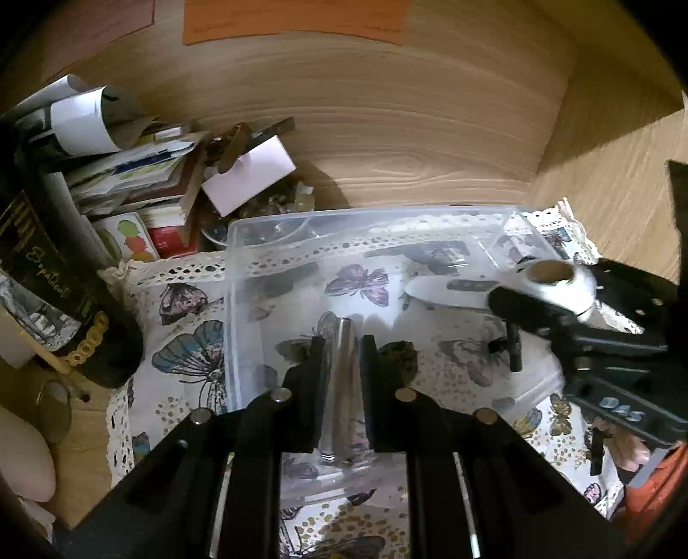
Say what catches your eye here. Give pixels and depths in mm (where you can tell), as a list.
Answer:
- shiny metal cylinder (340, 379)
- clear plastic bin (241, 301)
- butterfly-print cloth (185, 327): 172 mm
- dark bottle (65, 280)

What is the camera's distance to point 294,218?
169 mm

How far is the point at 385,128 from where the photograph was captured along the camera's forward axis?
258 millimetres

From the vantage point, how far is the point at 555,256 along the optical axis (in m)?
0.176

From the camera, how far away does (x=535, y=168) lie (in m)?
0.351

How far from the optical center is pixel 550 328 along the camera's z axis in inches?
3.62

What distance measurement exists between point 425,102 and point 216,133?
0.741 ft

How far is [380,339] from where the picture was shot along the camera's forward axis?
195 millimetres

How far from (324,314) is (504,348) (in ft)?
0.509

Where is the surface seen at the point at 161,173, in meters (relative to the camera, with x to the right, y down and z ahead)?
(-0.107, -0.061, 0.119)

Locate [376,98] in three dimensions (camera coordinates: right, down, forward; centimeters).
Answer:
(3.3, -18.6, 22.7)

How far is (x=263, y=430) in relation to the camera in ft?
0.204

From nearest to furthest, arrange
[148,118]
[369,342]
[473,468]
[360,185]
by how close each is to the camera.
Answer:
1. [473,468]
2. [369,342]
3. [148,118]
4. [360,185]

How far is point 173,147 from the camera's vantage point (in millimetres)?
125

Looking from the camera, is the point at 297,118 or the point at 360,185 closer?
the point at 297,118

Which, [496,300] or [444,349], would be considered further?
[444,349]

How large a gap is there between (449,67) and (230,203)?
0.273 m

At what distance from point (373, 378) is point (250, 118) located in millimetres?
246
